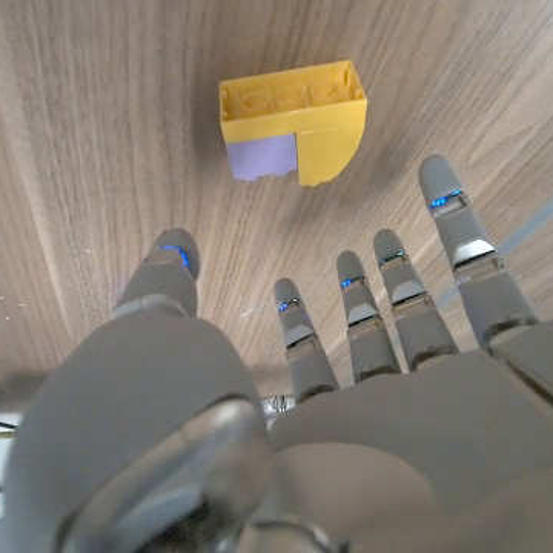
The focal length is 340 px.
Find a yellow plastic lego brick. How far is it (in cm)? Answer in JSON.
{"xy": [304, 102], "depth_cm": 14.9}
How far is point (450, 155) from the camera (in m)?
0.214
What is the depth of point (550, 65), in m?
0.177
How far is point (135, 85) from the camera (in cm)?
15.8
